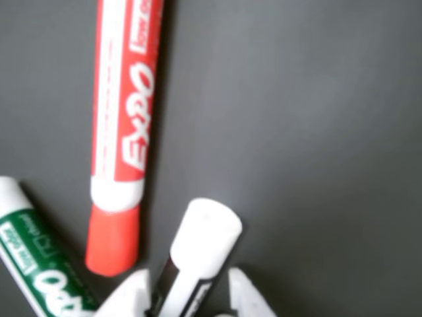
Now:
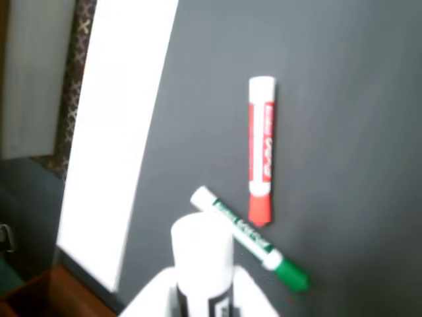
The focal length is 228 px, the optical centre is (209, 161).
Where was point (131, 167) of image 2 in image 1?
out of view
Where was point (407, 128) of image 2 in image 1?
[419, 96]
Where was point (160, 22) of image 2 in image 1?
out of view
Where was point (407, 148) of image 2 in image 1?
[408, 139]
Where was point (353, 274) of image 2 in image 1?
out of view
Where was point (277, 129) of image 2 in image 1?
[167, 63]
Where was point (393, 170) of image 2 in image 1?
[372, 179]
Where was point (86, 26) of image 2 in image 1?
out of view
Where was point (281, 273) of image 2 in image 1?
out of view
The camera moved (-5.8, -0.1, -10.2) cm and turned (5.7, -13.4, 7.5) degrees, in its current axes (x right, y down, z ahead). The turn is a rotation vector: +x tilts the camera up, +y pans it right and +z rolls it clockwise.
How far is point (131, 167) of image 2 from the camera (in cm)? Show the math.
In image 1: out of view, so can't triangulate
Depth by eye ≈ 28.8 cm
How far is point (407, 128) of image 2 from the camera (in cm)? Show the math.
In image 1: (419, 96)
Lens distortion: small
Without the rotation = (419, 96) rotated by (-5.7, 13.4, -7.5) degrees = (523, 67)
Shift in x = 523 − 407 = 116 px
Pixels from centre = 523 − 209 = 314 px
Depth = (focal length × move right − pixels from centre × move ahead) / shift = (228 × (-5.8) − 314 × (-10.2)) / 116 = (-1322.4 − (-3202.8)) / 116 = 1880.4 / 116 = 16.2 cm
